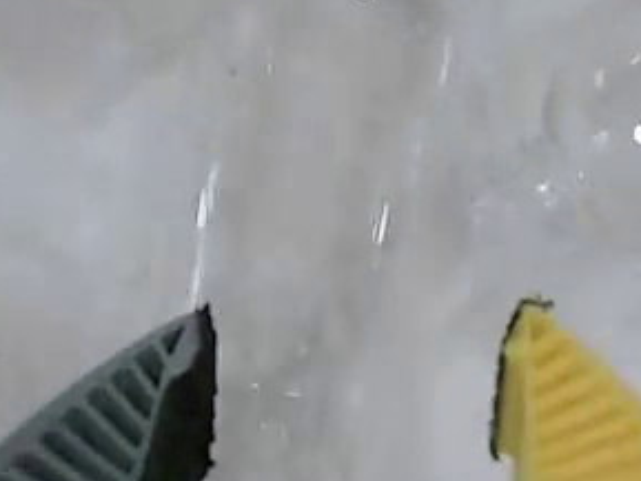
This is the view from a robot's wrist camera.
### From this vantage point, how far off is pixel (289, 211)? Report lengths in millimetres. Roughly is fine.
Looks like 188 mm.

### Give me the depth of pixel (262, 134). Report lengths in millimetres. Roughly is fine.
Somewhere near 185 mm.

### Guess how far pixel (455, 32) is from the lens. Report lengths in millimetres. Roughly is fine.
I'd estimate 174 mm.

### How far is pixel (535, 142) located from pixel (455, 32)? Report lengths in millimetres. Roughly is fine.
Roughly 24 mm in a straight line.

